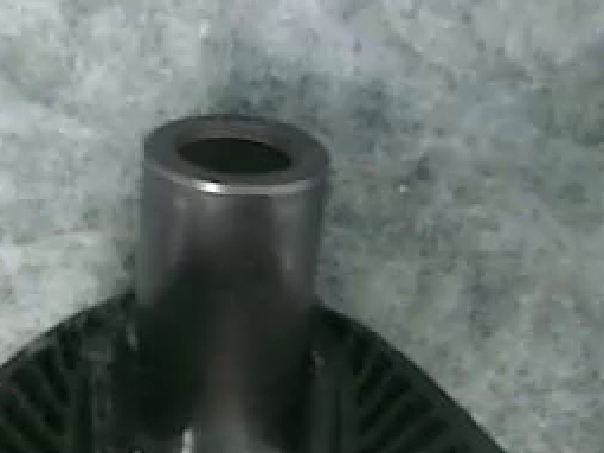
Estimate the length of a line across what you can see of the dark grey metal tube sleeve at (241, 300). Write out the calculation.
Actual size ≈ 1.8 cm
Edges: (139, 291), (316, 307)
Size in the image = √((316 - 139)² + (307 - 291)²) = 178 px
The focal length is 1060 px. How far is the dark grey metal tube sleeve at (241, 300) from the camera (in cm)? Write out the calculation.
Depth = focal length × actual size / size in the image = 1060 × 1.8 / 178 = 10.7 cm
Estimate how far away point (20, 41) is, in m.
0.114
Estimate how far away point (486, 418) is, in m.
0.128
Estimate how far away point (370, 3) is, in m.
0.115
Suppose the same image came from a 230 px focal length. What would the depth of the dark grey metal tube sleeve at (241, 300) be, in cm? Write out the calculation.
Depth = focal length × actual size / size in the image = 230 × 1.8 / 178 = 2.3 cm
